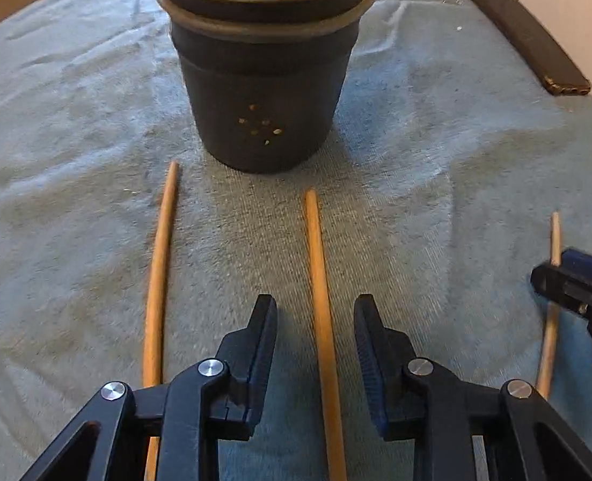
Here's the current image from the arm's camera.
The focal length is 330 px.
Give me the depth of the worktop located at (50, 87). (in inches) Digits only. 7.4
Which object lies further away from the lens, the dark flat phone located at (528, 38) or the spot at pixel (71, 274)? dark flat phone located at (528, 38)
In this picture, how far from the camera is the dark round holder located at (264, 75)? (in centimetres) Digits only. 10.2
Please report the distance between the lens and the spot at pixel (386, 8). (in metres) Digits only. 0.224
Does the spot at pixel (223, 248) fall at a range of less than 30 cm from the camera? Yes
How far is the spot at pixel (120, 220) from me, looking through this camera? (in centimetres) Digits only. 15.4
